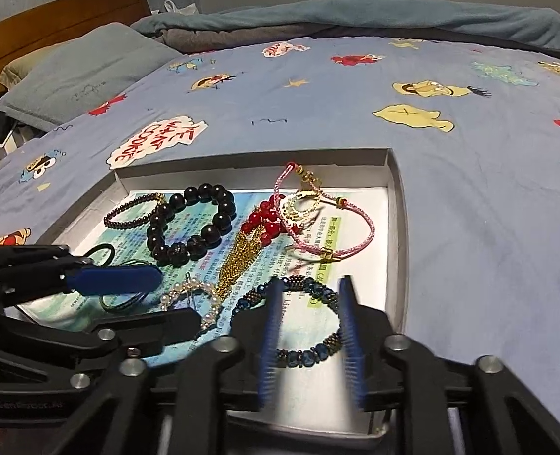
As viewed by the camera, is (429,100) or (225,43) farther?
(225,43)

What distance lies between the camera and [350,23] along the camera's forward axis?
0.863 metres

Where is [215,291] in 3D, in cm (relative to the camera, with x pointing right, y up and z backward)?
(-4.0, -3.9, -18.1)

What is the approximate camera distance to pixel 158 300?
0.184 m

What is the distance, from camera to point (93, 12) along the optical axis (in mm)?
1031

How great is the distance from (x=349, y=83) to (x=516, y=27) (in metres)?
0.791

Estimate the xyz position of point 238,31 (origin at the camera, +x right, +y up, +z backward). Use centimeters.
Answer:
(-17.4, 73.9, -97.7)

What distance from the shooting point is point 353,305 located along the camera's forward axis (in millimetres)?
101

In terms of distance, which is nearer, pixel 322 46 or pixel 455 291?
pixel 455 291

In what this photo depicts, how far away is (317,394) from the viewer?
0.118m

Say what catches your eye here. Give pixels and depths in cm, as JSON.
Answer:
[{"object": "blue cartoon-print sheet", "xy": [484, 166], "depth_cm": 22.4}]

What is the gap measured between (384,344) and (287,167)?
18.4 centimetres

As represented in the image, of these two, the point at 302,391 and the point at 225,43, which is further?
the point at 225,43

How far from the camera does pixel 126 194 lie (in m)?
0.317

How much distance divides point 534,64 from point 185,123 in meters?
0.844

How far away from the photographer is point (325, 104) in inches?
15.40

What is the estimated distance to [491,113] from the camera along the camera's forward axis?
301 millimetres

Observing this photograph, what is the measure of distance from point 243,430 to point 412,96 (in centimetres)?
43.3
